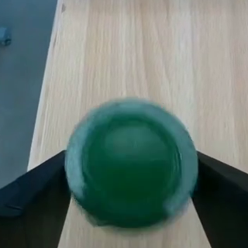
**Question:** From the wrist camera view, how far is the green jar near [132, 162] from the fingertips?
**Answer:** 0.030 metres

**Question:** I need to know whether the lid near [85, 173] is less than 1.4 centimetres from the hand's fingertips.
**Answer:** no

